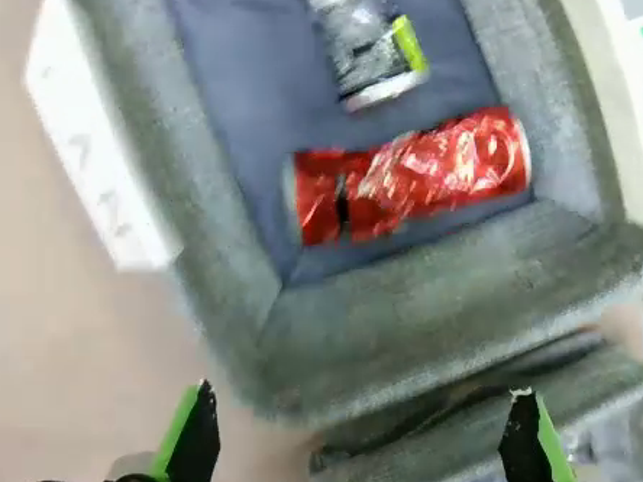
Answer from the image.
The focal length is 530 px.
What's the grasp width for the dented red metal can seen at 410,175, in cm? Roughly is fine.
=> Around 4 centimeters, I'd say.
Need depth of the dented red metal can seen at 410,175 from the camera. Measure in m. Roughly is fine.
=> Close to 0.26 meters.
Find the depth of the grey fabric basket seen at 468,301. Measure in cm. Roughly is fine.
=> Estimated at 28 centimeters.
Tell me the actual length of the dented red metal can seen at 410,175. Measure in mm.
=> Estimated 122 millimeters.
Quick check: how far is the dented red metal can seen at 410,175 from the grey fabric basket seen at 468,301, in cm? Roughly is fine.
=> Looks like 8 centimeters.
